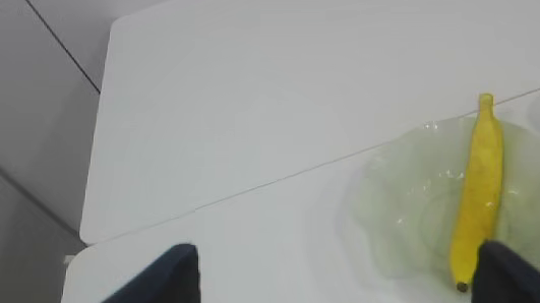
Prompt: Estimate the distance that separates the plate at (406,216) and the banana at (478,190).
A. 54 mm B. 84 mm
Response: B.

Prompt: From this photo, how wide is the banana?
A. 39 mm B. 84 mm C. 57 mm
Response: A.

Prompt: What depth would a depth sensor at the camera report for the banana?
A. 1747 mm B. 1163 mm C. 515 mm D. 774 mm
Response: C.

